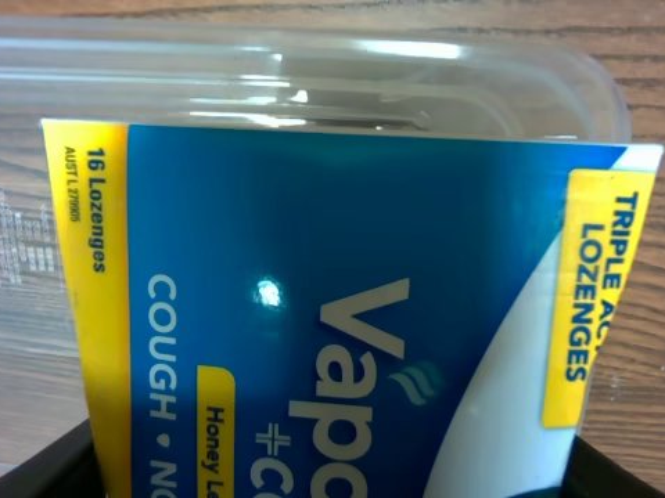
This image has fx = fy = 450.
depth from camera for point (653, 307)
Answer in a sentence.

From the look of it, point (653, 307) is 7.7 inches from the camera.

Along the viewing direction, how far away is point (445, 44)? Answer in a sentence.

Point (445, 44) has a depth from the camera of 6.9 inches.

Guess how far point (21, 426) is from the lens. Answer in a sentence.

Point (21, 426) appears at a camera distance of 8.6 inches.

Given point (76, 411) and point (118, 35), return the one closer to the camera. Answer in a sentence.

Between point (118, 35) and point (76, 411), the nearer to the camera turns out to be point (118, 35).

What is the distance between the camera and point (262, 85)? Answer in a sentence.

Point (262, 85) lies at roughly 7.0 inches from the camera.

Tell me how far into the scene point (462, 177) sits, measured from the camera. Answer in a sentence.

Relative to the camera, point (462, 177) sits at a depth of 2.4 inches.

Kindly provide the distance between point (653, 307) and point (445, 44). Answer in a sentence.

The actual distance between point (653, 307) and point (445, 44) is close to 5.6 inches.

